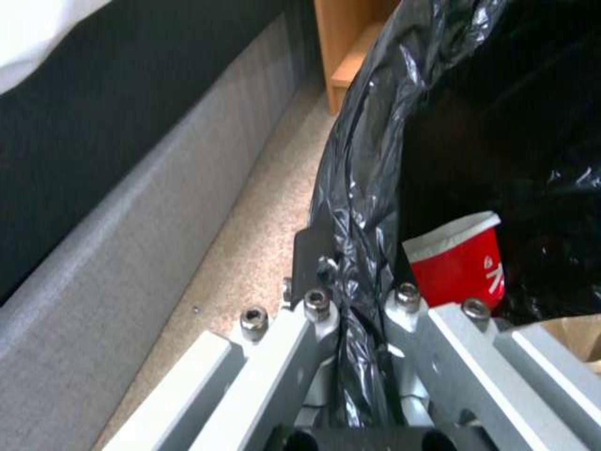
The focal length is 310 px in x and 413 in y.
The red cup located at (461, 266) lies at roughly 9.5 inches from the camera.
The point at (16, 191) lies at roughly 12.0 inches from the camera.
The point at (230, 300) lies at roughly 19.0 inches from the camera.
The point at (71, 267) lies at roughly 13.8 inches from the camera.
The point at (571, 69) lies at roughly 6.6 inches from the camera.
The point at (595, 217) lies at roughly 8.2 inches from the camera.
